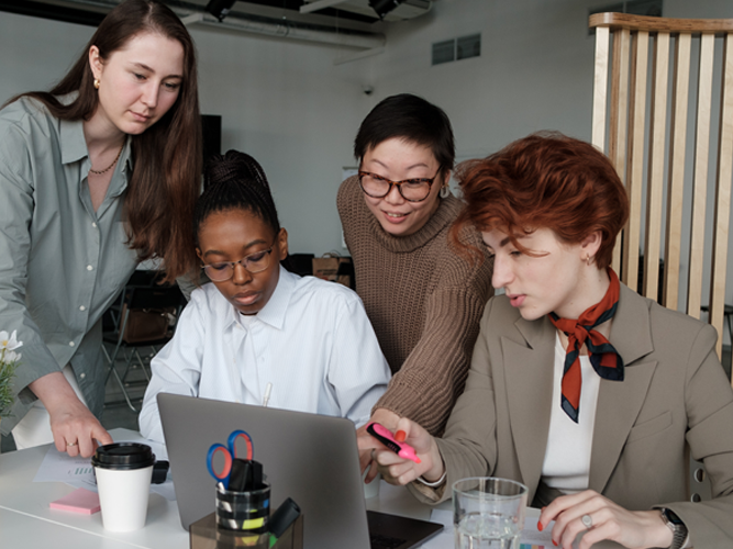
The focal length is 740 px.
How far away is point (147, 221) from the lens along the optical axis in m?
2.01

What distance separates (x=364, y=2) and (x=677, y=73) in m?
7.97

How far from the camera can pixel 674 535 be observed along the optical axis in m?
1.14

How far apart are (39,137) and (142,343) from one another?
3655mm

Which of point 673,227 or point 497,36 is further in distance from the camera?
point 497,36

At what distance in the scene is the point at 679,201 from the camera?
7.10ft

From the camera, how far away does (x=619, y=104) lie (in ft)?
6.99

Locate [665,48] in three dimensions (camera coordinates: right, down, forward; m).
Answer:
(0.85, -0.64, 2.12)

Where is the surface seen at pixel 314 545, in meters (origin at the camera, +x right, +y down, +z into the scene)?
(-0.08, 0.40, 1.09)

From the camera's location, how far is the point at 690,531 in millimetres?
1130

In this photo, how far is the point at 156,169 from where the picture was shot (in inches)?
79.2

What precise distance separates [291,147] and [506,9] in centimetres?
350

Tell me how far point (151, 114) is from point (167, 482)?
88 cm

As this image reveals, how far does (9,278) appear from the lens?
169 cm

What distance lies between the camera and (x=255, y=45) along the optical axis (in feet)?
33.9

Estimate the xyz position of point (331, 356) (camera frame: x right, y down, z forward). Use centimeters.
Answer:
(-9, 21, 187)

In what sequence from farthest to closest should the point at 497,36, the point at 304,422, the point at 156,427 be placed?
the point at 497,36, the point at 156,427, the point at 304,422

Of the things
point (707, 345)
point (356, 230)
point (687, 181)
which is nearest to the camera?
point (707, 345)

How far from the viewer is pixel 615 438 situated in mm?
1428

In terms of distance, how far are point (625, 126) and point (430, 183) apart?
750 millimetres

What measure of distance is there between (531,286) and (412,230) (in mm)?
509

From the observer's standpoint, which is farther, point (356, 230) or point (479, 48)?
point (479, 48)

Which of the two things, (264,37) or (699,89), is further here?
(264,37)
